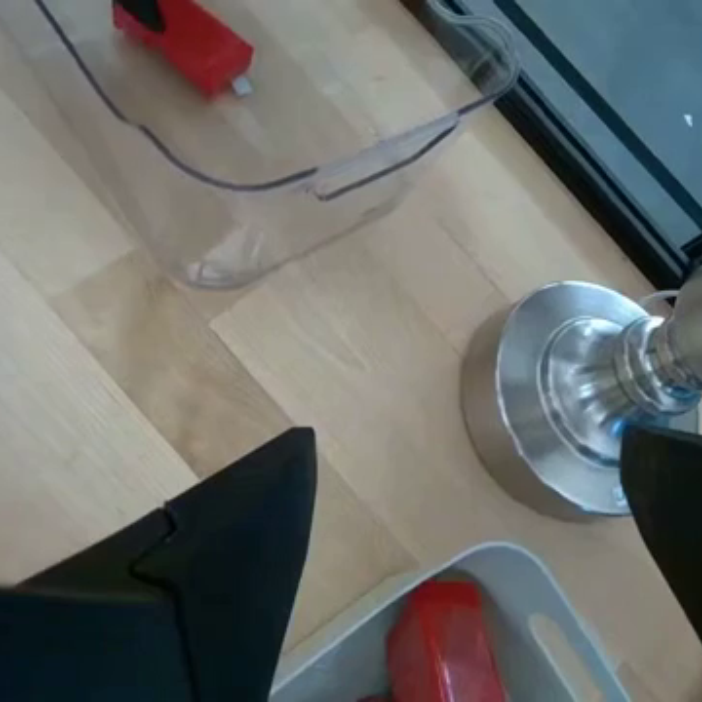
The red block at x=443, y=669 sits 23 cm from the camera.
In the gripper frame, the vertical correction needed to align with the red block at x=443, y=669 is 13 cm down.
